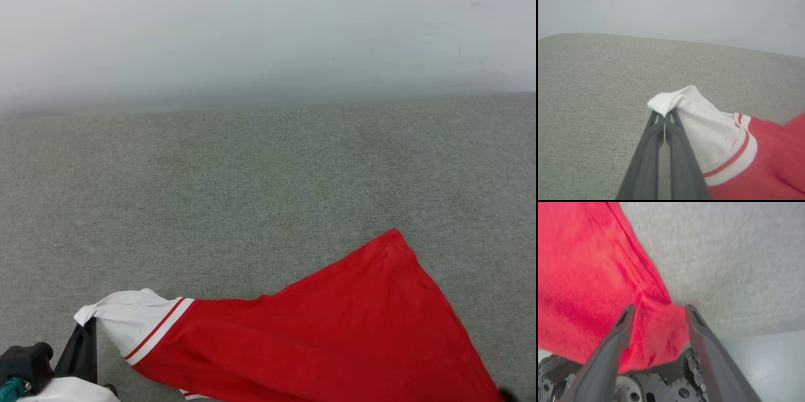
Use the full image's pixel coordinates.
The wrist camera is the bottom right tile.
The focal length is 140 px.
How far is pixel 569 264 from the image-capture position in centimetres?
12.6

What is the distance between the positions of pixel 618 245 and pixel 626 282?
3.4 centimetres

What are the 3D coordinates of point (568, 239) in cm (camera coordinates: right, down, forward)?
(-10.1, -6.1, 12.0)

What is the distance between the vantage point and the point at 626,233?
11.8 centimetres

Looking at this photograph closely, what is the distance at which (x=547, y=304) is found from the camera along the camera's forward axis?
13.1cm

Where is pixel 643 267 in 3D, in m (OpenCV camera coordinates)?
(-0.026, -0.031, 0.119)

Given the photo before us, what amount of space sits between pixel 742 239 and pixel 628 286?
106 millimetres

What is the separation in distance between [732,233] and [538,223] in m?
0.191

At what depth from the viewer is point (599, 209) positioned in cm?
11.6

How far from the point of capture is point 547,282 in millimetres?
128

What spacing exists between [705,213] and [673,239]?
0.032 metres

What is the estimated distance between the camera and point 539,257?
126 millimetres

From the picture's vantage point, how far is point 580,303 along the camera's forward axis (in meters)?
0.133

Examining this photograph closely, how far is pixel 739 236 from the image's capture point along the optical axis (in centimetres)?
11.6

